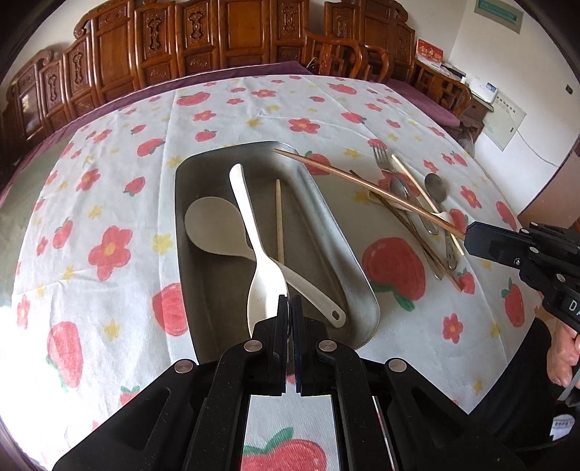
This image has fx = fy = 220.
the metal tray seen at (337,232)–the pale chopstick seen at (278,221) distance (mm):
77
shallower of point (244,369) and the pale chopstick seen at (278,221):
point (244,369)
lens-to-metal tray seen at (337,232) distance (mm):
170
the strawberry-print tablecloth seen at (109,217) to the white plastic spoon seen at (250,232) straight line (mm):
214
